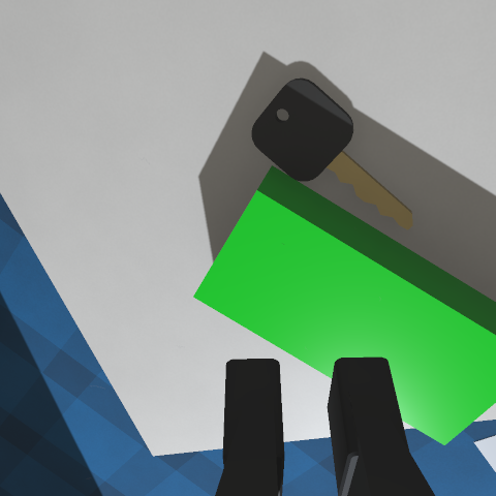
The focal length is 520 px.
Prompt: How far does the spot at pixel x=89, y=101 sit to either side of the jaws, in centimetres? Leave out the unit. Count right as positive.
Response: -6.2

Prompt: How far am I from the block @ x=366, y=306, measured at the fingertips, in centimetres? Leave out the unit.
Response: 4.9

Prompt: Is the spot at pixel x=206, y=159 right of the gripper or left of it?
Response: left

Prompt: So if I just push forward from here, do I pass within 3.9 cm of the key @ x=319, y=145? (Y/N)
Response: Y

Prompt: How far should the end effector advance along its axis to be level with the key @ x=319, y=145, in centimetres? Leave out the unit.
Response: 7.2

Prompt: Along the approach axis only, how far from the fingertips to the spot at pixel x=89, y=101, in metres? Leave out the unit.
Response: 0.093

